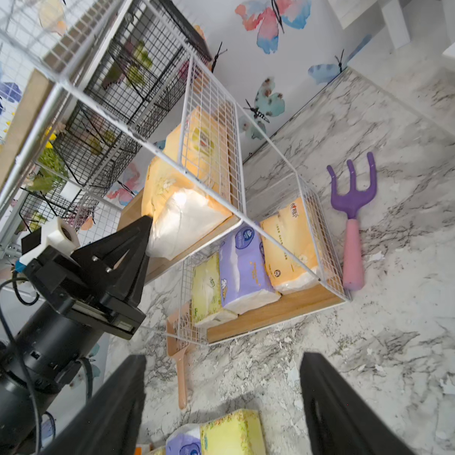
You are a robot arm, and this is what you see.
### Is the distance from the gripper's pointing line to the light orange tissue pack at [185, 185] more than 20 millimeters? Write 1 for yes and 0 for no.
1

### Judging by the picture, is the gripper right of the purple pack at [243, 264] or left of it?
left

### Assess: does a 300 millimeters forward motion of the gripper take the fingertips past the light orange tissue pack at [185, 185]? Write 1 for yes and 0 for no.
1

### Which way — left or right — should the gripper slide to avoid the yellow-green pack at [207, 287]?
right

